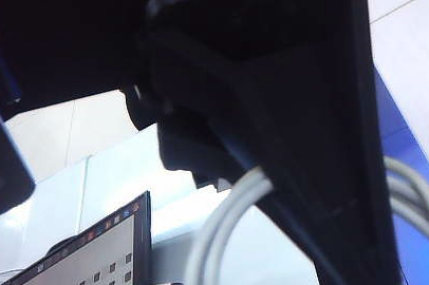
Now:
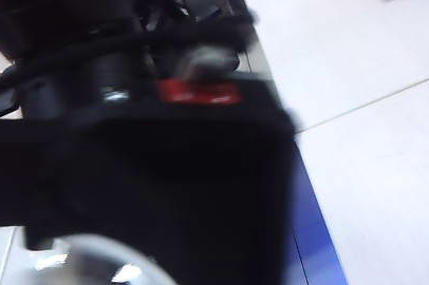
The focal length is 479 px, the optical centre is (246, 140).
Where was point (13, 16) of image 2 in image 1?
moved
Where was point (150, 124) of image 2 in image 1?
moved
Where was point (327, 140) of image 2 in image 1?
[393, 32]
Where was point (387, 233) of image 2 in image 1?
out of view
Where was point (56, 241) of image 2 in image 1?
moved
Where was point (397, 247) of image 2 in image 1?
out of view
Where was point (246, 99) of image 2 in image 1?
moved
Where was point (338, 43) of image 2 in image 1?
out of view
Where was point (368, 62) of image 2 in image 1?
out of view
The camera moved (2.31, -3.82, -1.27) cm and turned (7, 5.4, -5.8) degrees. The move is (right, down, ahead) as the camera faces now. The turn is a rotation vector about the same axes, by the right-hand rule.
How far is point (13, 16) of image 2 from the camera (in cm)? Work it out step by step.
Same point in image 1: it moved, so can't triangulate
Estimated depth ~ 17.3 cm
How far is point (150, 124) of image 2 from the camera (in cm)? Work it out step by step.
Same point in image 1: it moved, so can't triangulate
Estimated depth ~ 11.3 cm
